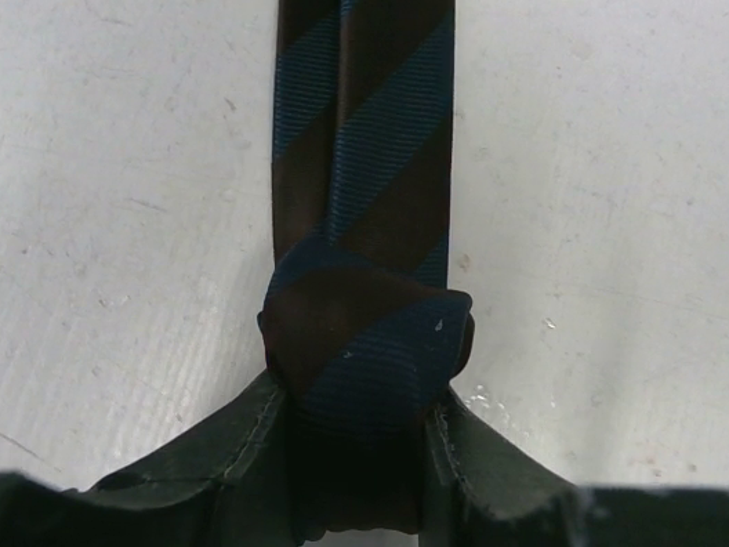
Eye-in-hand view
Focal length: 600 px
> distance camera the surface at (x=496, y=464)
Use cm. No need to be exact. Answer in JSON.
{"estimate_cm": 8}
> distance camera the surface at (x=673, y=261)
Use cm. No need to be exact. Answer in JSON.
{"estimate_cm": 18}
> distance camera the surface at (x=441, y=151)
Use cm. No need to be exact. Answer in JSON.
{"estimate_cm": 17}
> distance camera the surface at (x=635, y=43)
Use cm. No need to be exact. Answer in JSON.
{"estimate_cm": 19}
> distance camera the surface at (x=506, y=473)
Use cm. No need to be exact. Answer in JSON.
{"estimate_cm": 8}
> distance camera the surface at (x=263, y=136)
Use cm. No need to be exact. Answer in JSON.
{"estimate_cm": 17}
